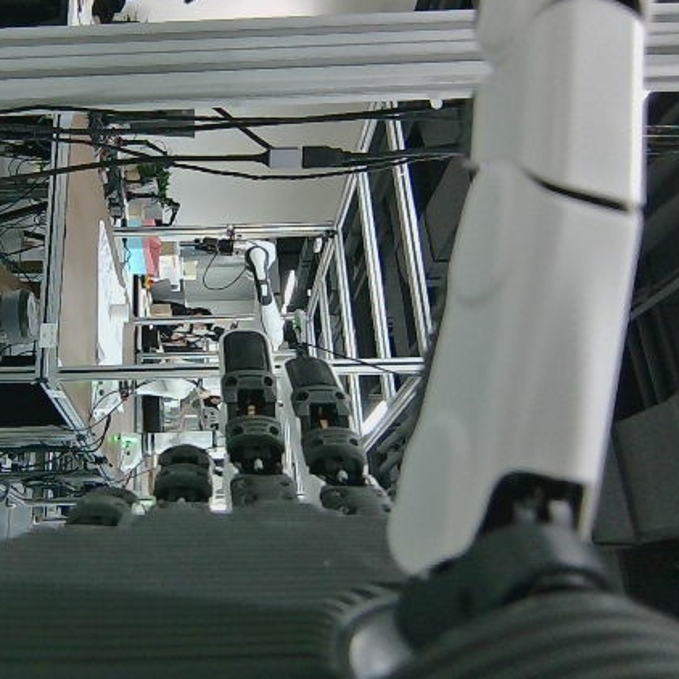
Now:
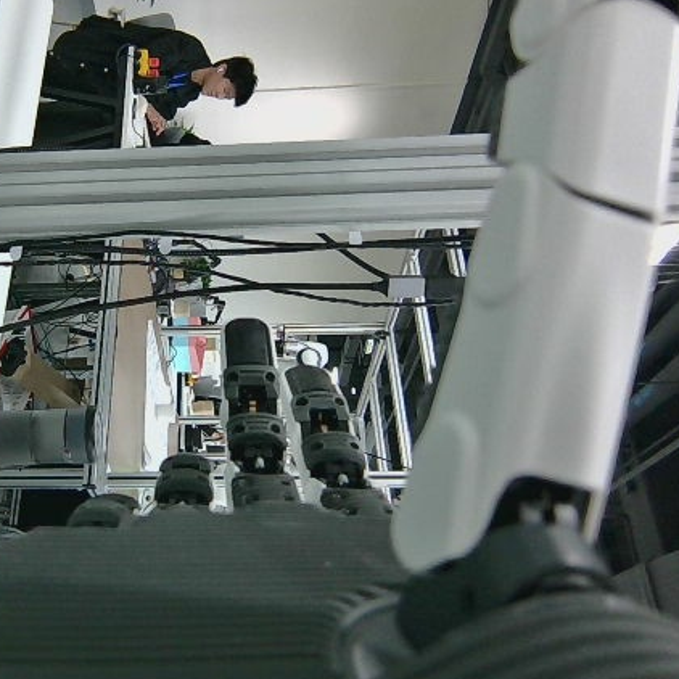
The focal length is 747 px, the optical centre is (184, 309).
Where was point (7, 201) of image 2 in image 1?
out of view
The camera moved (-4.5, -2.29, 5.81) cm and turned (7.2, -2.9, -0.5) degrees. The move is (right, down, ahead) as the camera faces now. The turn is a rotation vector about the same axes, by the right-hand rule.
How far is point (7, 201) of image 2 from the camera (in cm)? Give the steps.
Same point in image 1: out of view, so can't triangulate
Depth by eye ≈ 51.5 cm
